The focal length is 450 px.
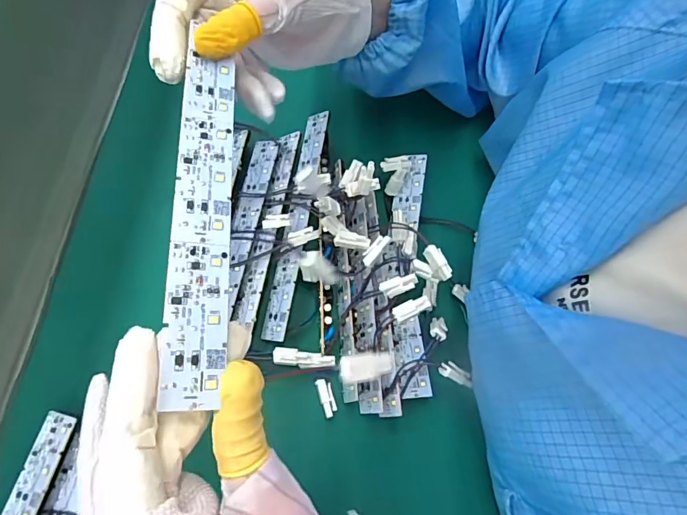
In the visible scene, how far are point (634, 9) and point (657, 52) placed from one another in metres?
0.029

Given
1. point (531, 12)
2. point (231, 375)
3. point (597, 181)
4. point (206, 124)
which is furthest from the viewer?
point (531, 12)

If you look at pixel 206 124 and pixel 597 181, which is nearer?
pixel 206 124

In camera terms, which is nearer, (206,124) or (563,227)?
(206,124)

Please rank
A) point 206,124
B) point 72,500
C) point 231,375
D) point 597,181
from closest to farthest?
point 231,375 < point 206,124 < point 597,181 < point 72,500

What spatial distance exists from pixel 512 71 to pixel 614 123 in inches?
7.25

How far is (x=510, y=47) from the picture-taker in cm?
37.4

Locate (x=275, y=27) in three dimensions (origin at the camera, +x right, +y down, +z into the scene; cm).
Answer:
(-3.6, -12.3, 22.9)

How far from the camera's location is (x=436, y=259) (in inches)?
13.02

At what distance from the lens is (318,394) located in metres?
0.327

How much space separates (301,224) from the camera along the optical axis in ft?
1.158

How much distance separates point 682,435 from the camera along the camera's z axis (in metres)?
0.170

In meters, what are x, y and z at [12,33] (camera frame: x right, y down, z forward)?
(-0.334, -0.225, 0.415)

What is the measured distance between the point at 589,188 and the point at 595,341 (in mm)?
80

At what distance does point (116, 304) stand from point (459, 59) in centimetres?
32.3

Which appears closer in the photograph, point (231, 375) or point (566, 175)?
point (231, 375)

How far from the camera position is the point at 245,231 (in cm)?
35.4

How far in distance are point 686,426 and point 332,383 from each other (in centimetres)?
21.0

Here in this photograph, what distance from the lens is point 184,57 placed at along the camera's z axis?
215 millimetres

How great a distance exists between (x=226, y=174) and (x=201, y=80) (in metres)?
0.055

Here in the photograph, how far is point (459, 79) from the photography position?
1.167 feet

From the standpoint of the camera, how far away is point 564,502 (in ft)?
0.807

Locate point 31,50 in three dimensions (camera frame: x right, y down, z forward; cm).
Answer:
(-30.7, -20.3, 40.8)
